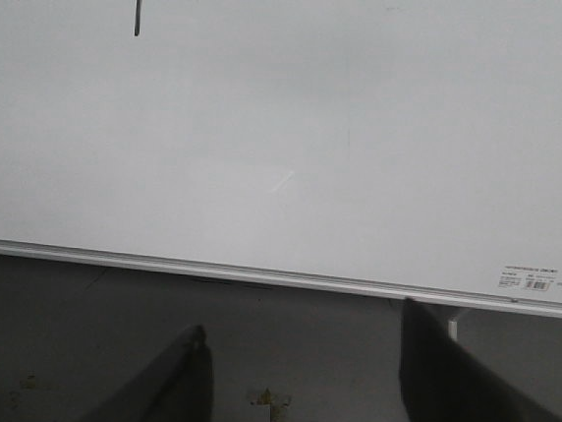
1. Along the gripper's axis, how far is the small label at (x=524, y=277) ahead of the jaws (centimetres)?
29.5 centimetres.
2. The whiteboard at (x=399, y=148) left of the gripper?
No.
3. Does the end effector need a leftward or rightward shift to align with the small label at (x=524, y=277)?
Right.
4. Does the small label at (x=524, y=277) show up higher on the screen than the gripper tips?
Yes.
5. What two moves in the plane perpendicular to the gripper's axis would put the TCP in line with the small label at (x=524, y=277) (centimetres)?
Right: 19.6 centimetres and down: 12.6 centimetres.
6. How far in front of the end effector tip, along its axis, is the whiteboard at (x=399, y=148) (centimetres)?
28.2 centimetres.
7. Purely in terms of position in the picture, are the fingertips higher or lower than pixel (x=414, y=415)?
Higher.
